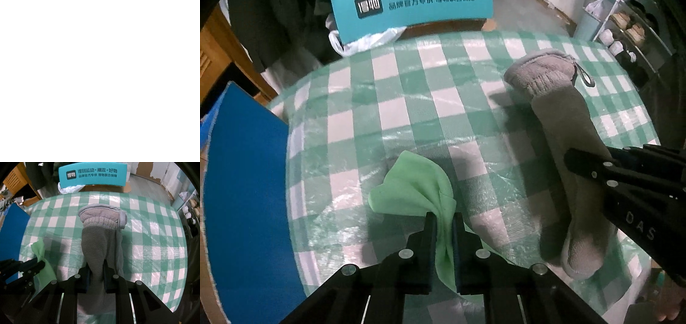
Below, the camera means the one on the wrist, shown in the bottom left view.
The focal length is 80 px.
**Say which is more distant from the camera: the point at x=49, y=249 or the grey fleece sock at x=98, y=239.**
The more distant is the point at x=49, y=249.

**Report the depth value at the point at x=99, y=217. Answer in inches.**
Close to 4.4 in.

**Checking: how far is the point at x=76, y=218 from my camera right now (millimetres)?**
200 mm or so.

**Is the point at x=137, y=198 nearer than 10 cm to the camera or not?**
No.

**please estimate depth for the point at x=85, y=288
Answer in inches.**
Approximately 2.5 in.

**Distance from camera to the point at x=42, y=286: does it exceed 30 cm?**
No.

